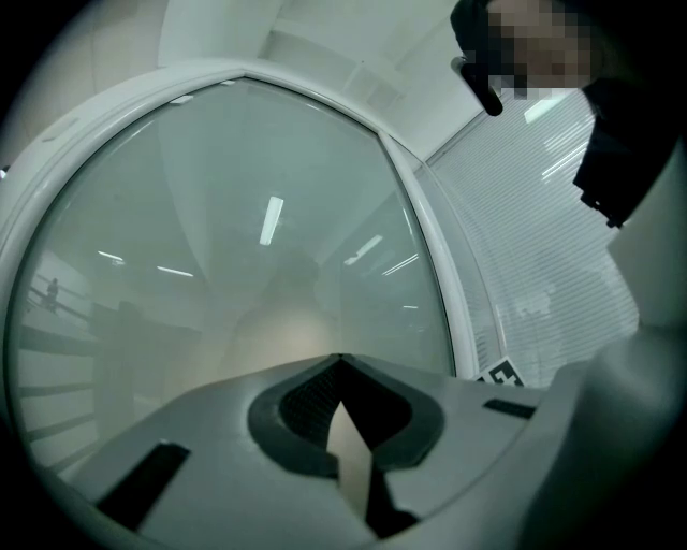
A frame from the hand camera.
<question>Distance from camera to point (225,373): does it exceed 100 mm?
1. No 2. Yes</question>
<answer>2</answer>
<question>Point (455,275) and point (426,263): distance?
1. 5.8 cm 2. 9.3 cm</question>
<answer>2</answer>
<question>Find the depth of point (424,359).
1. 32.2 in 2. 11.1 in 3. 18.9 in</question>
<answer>2</answer>
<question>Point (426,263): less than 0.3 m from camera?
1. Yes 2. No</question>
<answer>2</answer>
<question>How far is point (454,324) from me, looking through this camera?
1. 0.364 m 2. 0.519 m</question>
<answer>1</answer>
